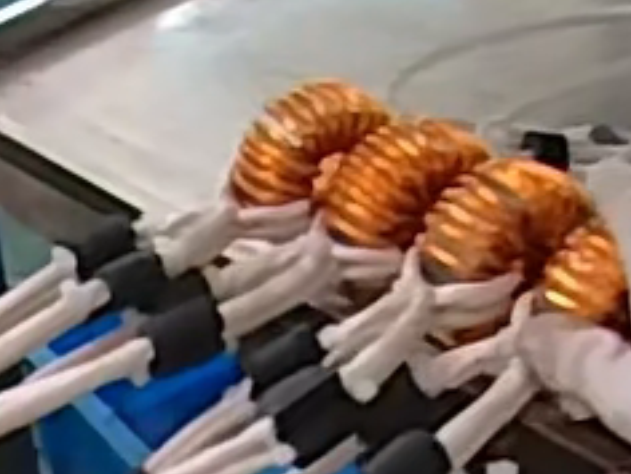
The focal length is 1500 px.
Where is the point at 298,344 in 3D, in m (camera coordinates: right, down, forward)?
(-0.007, 0.043, 0.606)

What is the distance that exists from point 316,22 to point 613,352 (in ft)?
1.603

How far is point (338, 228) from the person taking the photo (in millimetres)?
662

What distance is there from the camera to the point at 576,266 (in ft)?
1.950

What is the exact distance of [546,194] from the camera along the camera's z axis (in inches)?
24.01

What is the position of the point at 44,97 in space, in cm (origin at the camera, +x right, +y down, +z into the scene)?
(-16.5, -8.5, 90.6)

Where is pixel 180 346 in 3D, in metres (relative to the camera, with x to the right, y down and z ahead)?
(-0.054, 0.044, 0.598)

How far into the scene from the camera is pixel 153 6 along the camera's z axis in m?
1.010

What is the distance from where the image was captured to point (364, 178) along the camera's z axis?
0.655 metres

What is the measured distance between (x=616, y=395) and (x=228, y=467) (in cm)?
13.2

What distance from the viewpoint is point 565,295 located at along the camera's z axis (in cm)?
59.4

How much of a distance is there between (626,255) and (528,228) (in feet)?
0.198

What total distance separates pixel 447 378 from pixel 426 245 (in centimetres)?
5.8

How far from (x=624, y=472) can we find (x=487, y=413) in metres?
0.057

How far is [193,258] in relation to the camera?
65.1cm

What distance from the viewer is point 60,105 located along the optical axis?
900mm

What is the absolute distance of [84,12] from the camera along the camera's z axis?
98.5cm
